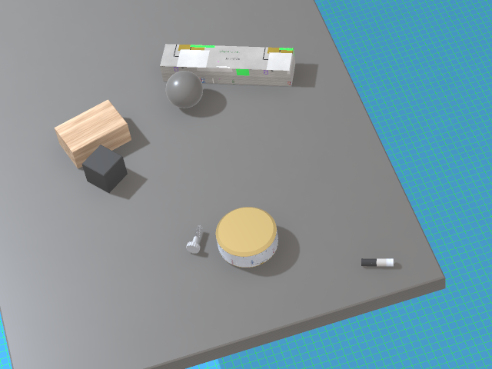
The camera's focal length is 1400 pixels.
camera to the battery near (377, 262) distance pls
191 centimetres

Roughly how far is the box near (231, 64) from the battery near (377, 262) in the actual scene?
42 centimetres

Checking: how far is the spot at pixel (11, 19) from the spot at pixel (274, 246)?
66 centimetres

Guess how far the can near (247, 237) is from the lens.
193 centimetres

